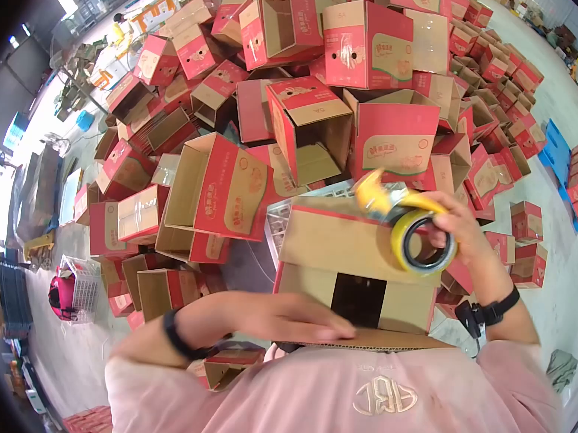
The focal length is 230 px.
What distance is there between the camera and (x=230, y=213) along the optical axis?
634mm

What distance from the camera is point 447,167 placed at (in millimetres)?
681

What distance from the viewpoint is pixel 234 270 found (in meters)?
1.29

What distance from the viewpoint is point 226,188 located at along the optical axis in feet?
2.00

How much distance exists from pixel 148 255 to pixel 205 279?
0.32 meters

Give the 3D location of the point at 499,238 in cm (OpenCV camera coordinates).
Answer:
(121.0, 12.6, 90.2)

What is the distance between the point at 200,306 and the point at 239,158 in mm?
497

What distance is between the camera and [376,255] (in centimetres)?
32.0

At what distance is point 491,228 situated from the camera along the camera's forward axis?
46.39 inches

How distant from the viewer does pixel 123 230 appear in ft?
2.59

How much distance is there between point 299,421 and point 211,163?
1.854ft

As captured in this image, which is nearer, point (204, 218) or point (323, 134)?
point (204, 218)

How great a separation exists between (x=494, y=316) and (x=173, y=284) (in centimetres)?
97.2

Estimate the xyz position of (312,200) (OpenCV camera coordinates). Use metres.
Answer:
(0.065, -0.043, 0.621)

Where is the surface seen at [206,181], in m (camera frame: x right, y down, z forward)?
(-0.211, -0.088, 0.554)

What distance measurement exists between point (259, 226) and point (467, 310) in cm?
63.9

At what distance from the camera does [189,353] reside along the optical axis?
0.22 meters

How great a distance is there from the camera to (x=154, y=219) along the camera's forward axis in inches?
30.62

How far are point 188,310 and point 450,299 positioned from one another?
1.28m
